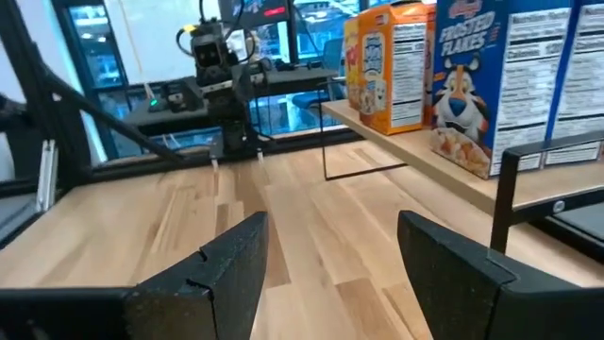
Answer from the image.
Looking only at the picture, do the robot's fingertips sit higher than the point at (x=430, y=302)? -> Yes
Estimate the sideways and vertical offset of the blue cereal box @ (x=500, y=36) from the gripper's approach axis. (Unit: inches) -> Right by 3.9 in / up by 2.6 in
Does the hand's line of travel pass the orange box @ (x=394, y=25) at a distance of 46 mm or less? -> No
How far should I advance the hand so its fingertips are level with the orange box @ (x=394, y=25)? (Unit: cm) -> 20.9 cm
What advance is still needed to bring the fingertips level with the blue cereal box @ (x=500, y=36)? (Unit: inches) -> 3.7 in
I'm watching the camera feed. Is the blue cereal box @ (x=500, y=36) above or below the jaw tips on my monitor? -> Above
